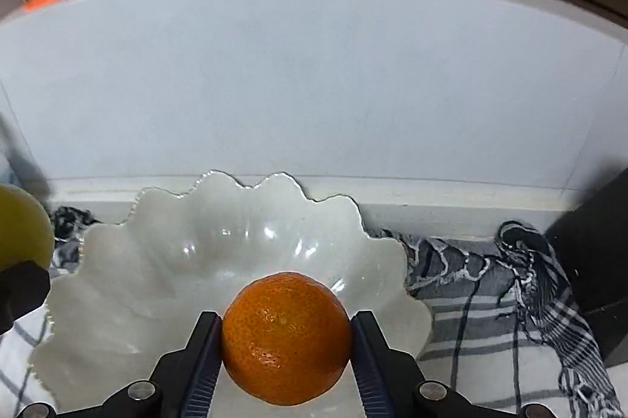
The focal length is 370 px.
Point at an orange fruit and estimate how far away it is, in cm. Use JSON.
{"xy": [285, 332], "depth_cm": 10.4}
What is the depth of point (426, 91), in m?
0.275
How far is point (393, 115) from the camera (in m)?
0.294
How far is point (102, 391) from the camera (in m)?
0.236
